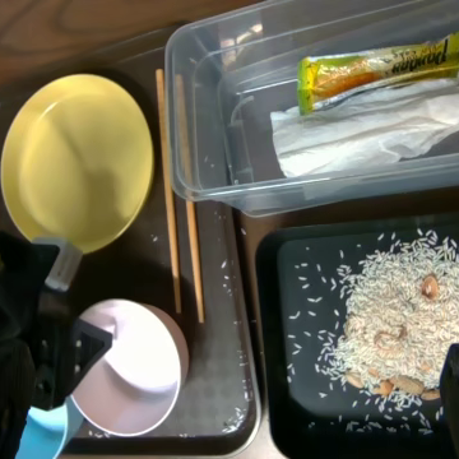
fingers to the white cup near <126, 393> how far
Report lengths in cm. Roughly is fine.
It's 34 cm.
What planar nudge makes the fingers point straight at the light blue bowl near <52, 426>? Report lengths in cm. Roughly is fine.
You'd go 19 cm left and 29 cm down.
Is the yellow plate near <78, 151> at a distance of less than 20 cm from the tips of the gripper fingers?
No.
After going 11 cm forward, am I still short of the light blue bowl near <52, 426>?
Yes.
